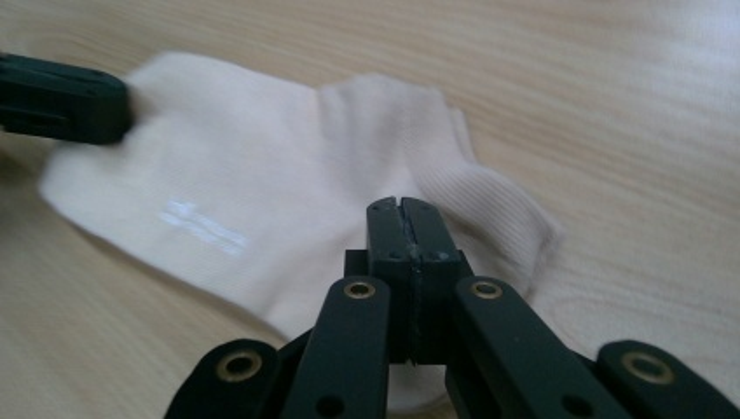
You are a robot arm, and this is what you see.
depth order the point at column 650, row 302 vs the sock near column 262, row 199 - farther: The sock near column 262, row 199.
the point at column 370, row 110 observed depth: 12.6 cm.
the point at column 248, row 254 or the point at column 145, row 154 in front: The point at column 248, row 254.
the point at column 590, row 252 depth from viewpoint: 10.9 cm.
